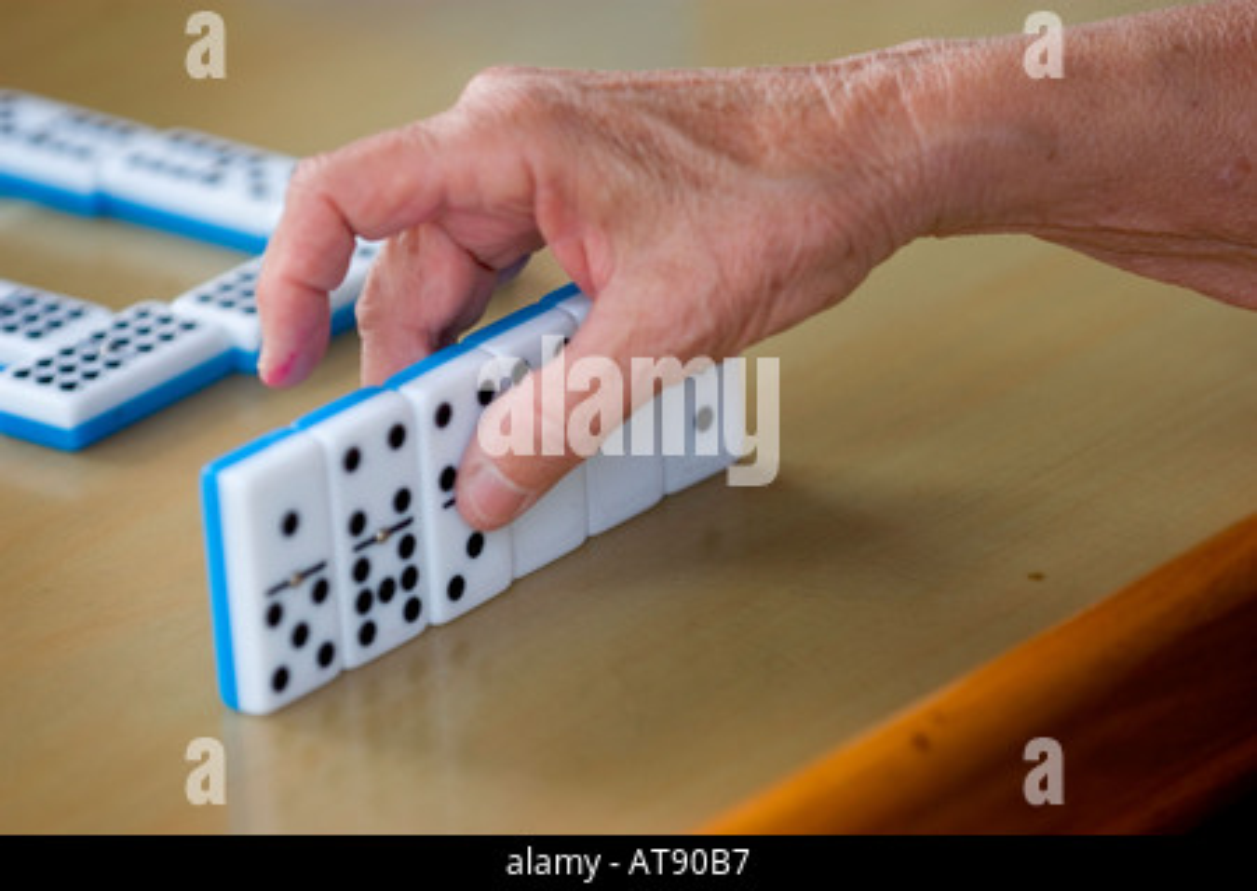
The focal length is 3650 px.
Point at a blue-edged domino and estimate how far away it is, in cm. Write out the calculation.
Pixel: (272, 571)
Edge pixels: (269, 434), (275, 708)
Apparent size = sqrt((275 - 269)^2 + (708 - 434)^2) = 274 px
True size: about 5.0 cm
Depth = focal length * true size / apparent size = 3650 * 5.0 / 274 = 66.6 cm
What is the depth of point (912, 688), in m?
0.677
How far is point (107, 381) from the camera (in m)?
0.774
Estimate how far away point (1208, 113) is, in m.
0.747
